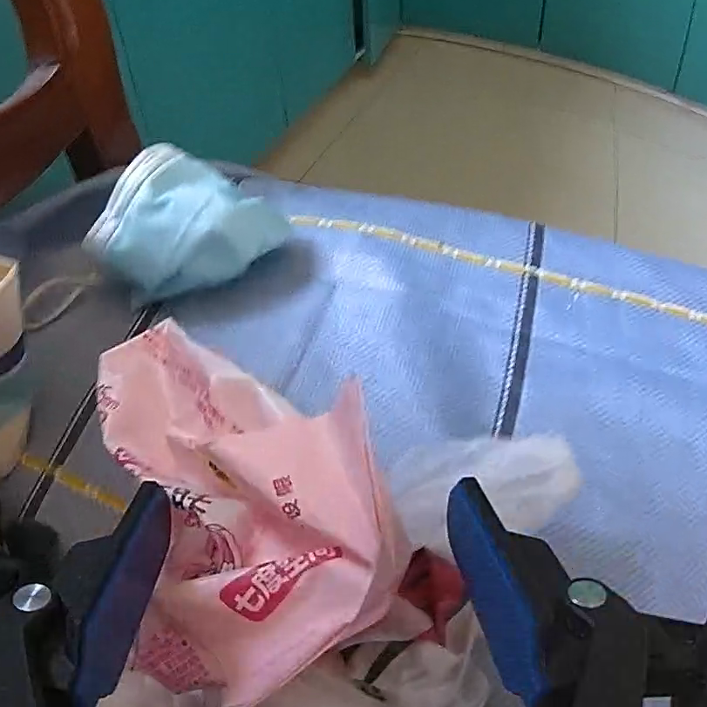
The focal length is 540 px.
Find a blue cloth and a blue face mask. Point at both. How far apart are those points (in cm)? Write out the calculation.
Blue cloth: at (652, 382), depth ≈ 18.8 cm
Blue face mask: at (180, 223), depth ≈ 21.1 cm
Offset in the image plane ≈ 20.4 cm
Depth offset = 21.1 - 18.8 = 2.3 cm
Distance = √(offset in the image plane² + depth offset²) = √(20.4² + 2.3²) = 20.5 cm
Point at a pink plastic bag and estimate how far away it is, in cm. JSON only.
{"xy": [270, 505], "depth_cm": 10.5}
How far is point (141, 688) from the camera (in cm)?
11.1
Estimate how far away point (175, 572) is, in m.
0.109
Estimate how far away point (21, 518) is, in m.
0.182
